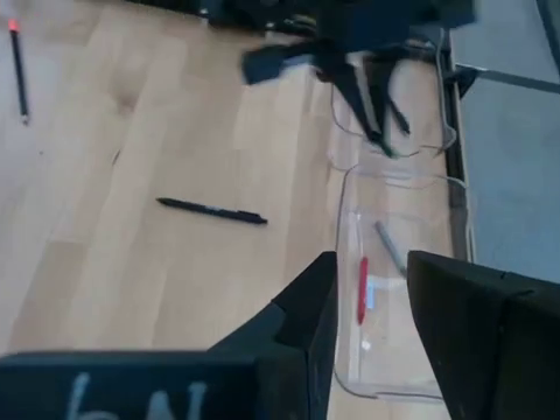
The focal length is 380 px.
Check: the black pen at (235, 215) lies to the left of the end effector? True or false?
True.

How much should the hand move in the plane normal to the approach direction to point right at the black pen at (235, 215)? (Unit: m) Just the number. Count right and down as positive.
(-0.143, 0.131)

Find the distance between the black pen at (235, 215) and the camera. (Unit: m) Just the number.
0.505

